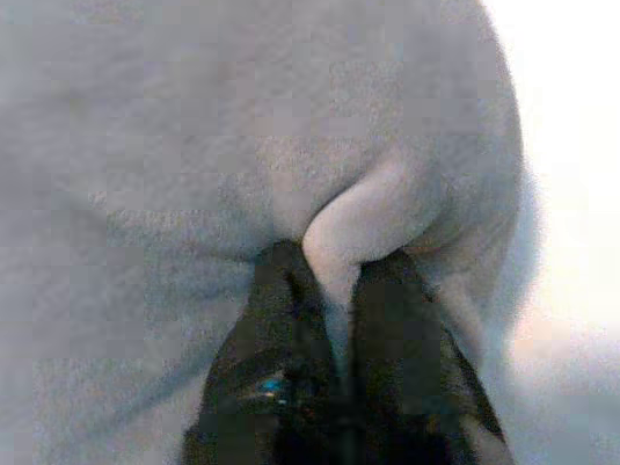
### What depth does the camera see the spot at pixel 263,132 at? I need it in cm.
I'd say 8.4 cm.

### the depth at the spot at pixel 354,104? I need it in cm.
The depth is 8.2 cm.

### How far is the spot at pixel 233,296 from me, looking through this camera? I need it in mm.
I'd say 89 mm.

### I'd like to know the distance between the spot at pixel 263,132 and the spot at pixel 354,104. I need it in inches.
Straight line: 0.7 in.

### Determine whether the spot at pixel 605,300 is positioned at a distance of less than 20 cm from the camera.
yes

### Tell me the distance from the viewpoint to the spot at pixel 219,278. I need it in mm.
I'd say 88 mm.

